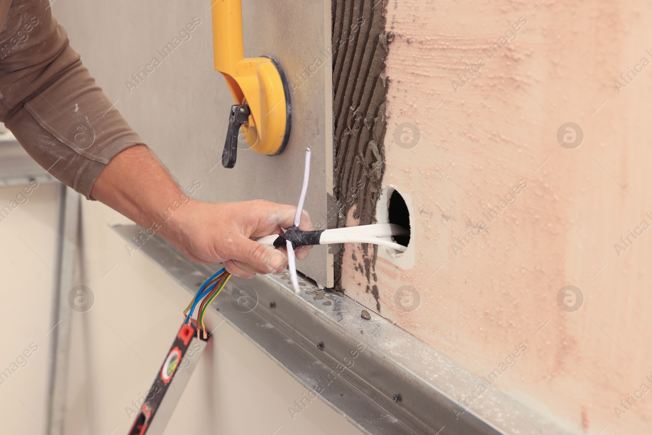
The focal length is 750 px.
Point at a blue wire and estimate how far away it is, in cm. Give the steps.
Pixel: (203, 293)
Edges: (184, 322), (222, 268)
Span in pixels = sqrt((222 - 184)^2 + (322 - 268)^2) = 66 px
True span: about 7.6 cm
Distance from the camera = focal length * true span / span in pixels = 750 * 7.6 / 66 = 86.4 cm
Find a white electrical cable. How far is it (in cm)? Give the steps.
Pixel: (357, 240)
Edges: (319, 237), (406, 246)
Span in pixels = sqrt((406 - 319)^2 + (246 - 237)^2) = 87 px
True span: about 9.0 cm
Distance from the camera = focal length * true span / span in pixels = 750 * 9.0 / 87 = 77.6 cm
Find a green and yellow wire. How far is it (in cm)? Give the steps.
Pixel: (211, 299)
Edges: (198, 323), (227, 272)
Span in pixels = sqrt((227 - 198)^2 + (323 - 272)^2) = 59 px
True span: about 6.8 cm
Distance from the camera = focal length * true span / span in pixels = 750 * 6.8 / 59 = 86.4 cm
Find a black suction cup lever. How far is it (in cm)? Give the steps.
Pixel: (234, 133)
Edges: (225, 167), (241, 104)
Span in pixels = sqrt((241 - 225)^2 + (167 - 104)^2) = 65 px
True span: about 8.1 cm
Distance from the camera = focal length * true span / span in pixels = 750 * 8.1 / 65 = 93.5 cm
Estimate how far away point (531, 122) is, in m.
0.686
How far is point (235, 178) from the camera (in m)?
1.130
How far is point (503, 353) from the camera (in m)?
0.748
